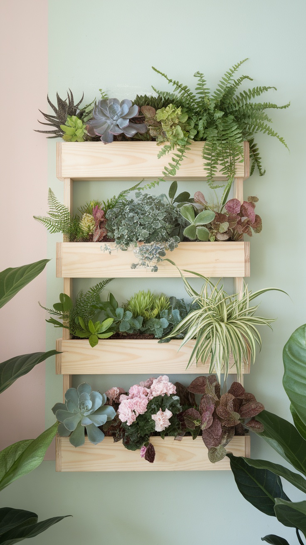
1. The boston fern located at <220, 122> less wide than 0.21 metres?
Nope.
2. How wide should I open the fingers to get around the blue-gray succulent rosette located at <83, 415>? Measure in metres. A rough figure will do.
0.2 metres, roughly.
3. What distance separates the blue-gray succulent rosette located at <83, 415> from the camera? Measure in metres. A rough figure will do.
It's roughly 1.4 metres from the lens.
